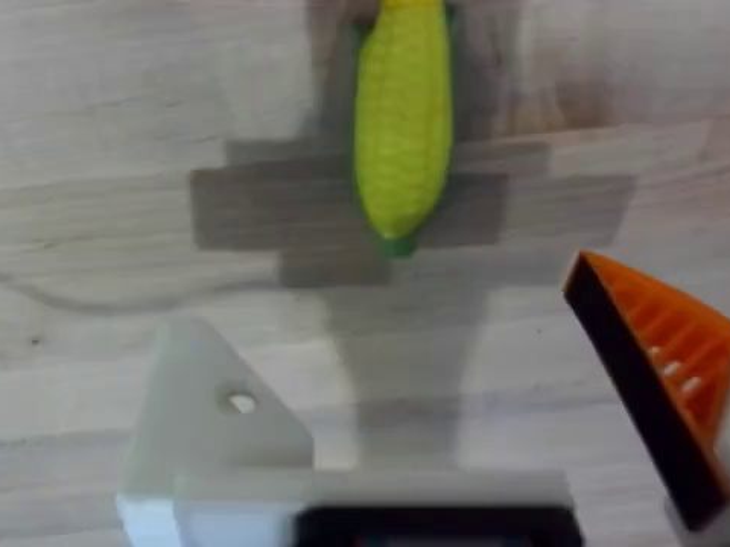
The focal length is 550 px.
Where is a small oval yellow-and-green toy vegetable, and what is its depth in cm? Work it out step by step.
Location: (403, 122)
Edge pixels: (355, 127), (452, 127)
Apparent span = 452 - 355 = 97 px
Actual span ≈ 3.3 cm
Distance from the camera = focal length · actual span / apparent span = 550 · 3.3 / 97 = 18.7 cm
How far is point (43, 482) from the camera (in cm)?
28.7
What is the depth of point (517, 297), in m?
0.245
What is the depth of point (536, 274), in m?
0.240
